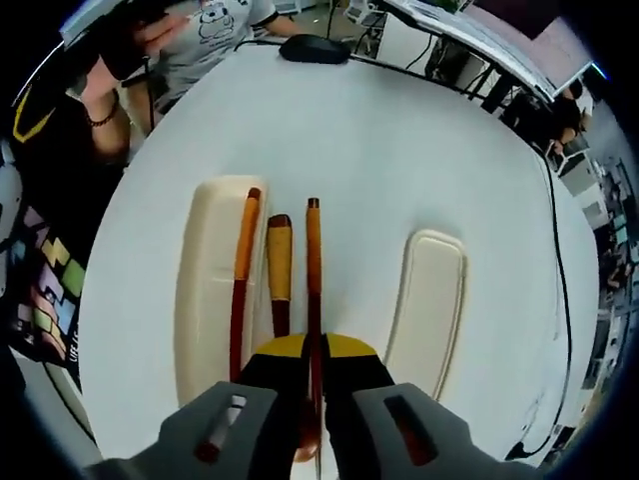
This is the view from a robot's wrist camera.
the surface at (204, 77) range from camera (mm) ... 203
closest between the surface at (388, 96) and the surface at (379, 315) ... surface at (379, 315)
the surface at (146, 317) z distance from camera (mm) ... 112
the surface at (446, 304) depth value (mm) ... 127
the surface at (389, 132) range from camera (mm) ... 173
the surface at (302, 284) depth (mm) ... 128
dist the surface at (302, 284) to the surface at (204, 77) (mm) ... 308
